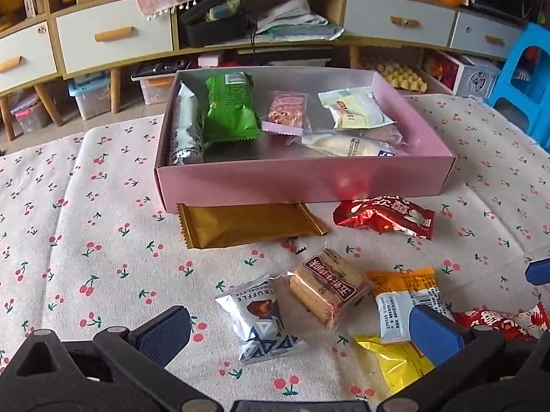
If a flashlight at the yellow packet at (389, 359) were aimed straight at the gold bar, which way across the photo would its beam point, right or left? left
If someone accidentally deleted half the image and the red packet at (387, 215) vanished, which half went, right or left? right
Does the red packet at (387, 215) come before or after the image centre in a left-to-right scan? after
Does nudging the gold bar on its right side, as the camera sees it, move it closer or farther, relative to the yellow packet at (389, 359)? farther
